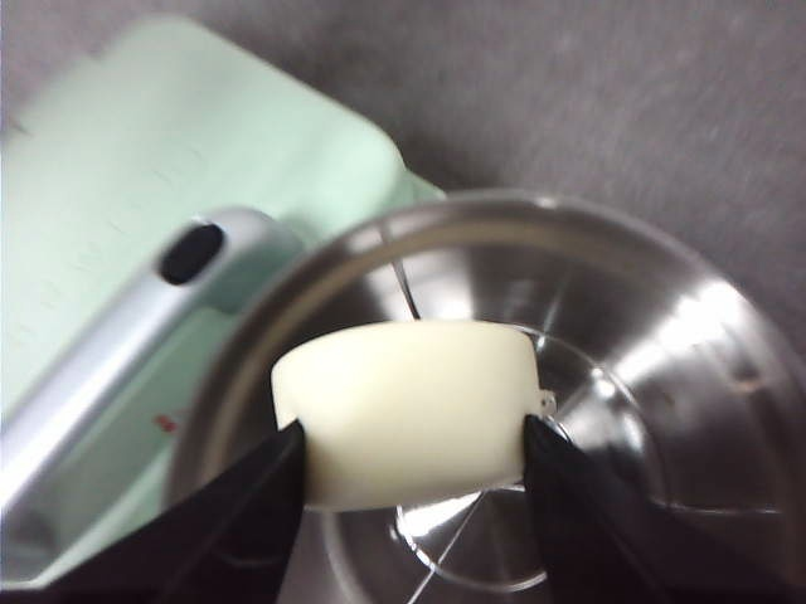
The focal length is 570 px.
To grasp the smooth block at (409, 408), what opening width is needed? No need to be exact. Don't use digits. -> thirty-three millimetres
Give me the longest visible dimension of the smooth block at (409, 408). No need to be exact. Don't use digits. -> forty-eight millimetres
